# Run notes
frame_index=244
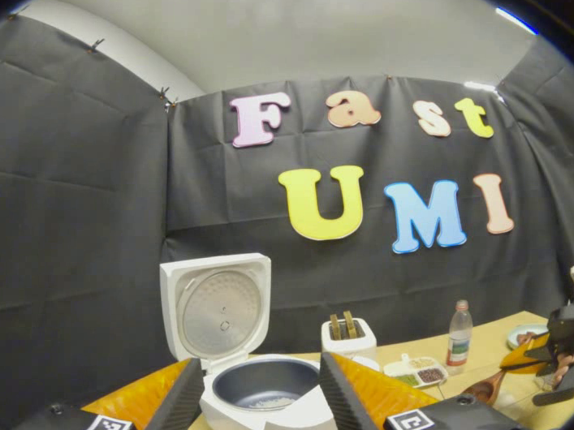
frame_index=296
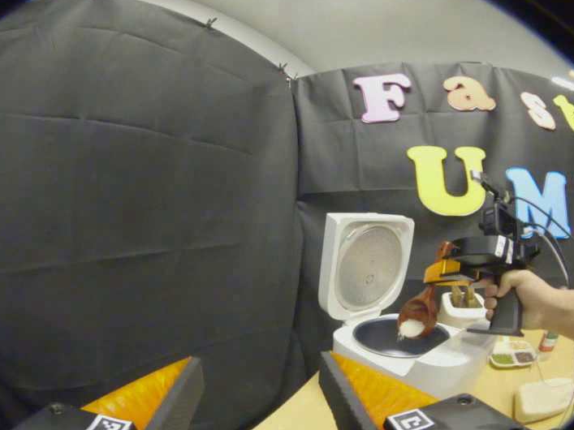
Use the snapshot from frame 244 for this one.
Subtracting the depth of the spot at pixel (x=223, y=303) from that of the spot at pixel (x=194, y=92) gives 223.6 centimetres.
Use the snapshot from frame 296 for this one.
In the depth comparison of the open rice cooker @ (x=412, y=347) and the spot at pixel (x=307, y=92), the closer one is the open rice cooker @ (x=412, y=347).
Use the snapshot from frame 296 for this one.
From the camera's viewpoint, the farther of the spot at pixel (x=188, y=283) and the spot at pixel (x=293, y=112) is the spot at pixel (x=293, y=112).
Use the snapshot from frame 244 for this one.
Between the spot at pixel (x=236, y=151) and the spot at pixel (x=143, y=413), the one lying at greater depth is the spot at pixel (x=236, y=151).
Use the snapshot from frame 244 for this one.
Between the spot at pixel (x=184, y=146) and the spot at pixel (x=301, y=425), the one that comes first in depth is the spot at pixel (x=301, y=425).
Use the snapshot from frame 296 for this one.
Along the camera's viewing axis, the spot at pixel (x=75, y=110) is 46.3 centimetres out.
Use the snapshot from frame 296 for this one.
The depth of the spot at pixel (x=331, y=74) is 126.8 centimetres.
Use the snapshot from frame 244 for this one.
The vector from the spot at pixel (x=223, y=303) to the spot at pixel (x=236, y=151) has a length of 85.4 centimetres.
